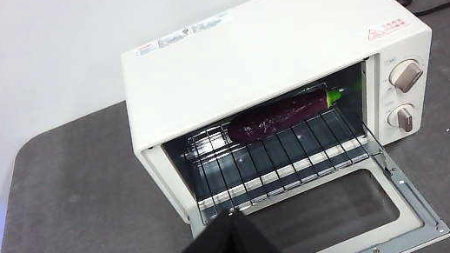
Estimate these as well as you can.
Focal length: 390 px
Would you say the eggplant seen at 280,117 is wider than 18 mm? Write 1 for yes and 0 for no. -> 1
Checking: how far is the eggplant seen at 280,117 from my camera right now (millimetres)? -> ~538 mm.
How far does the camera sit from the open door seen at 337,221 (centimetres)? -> ~54.3 cm.
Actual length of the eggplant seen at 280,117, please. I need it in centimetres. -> ~17.0 cm.
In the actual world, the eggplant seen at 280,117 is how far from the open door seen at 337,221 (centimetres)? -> ~16.3 cm.
